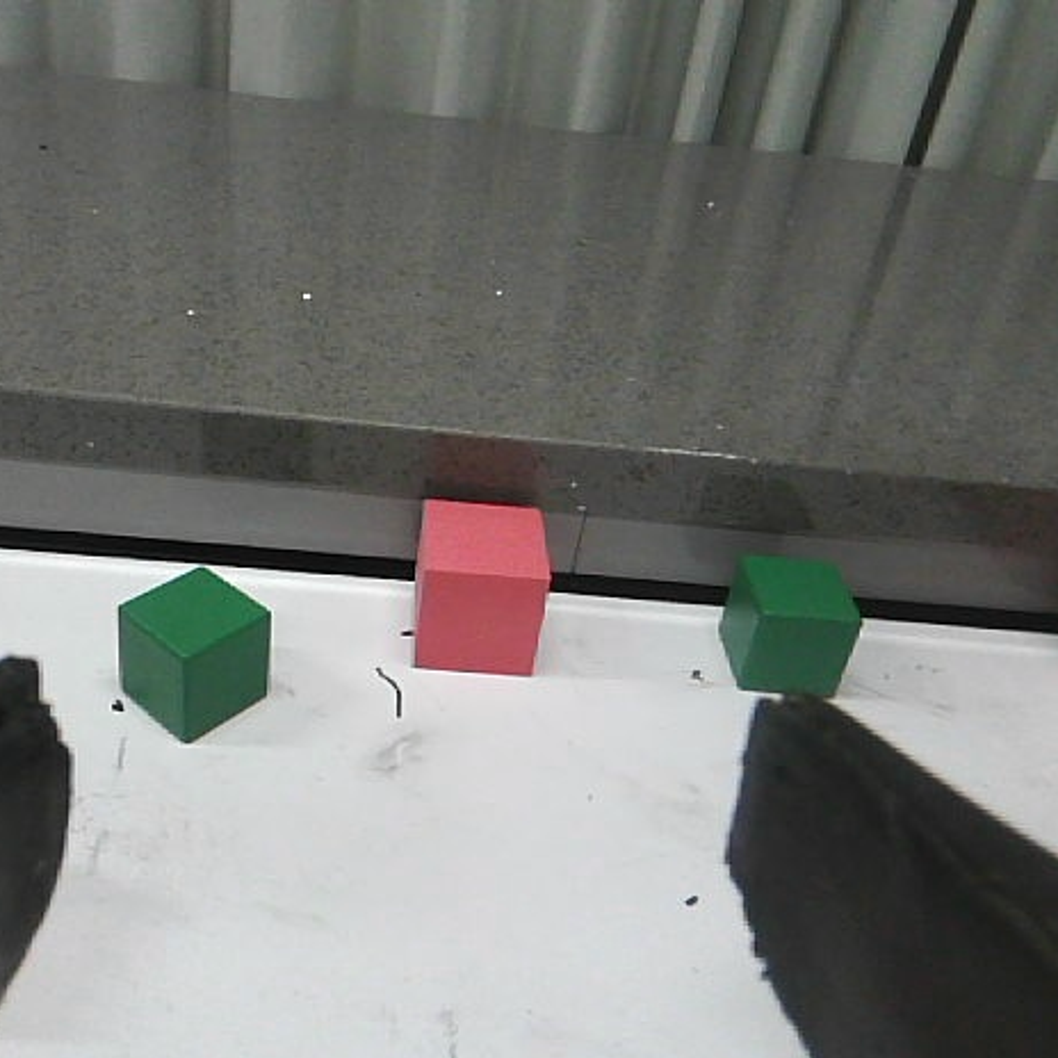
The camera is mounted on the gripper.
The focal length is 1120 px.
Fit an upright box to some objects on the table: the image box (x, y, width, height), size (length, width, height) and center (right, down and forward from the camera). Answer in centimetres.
green block: [119, 568, 152, 173]; [4.9, 4.8, 4.9]; [-14.7, 5.9, 48.3] cm

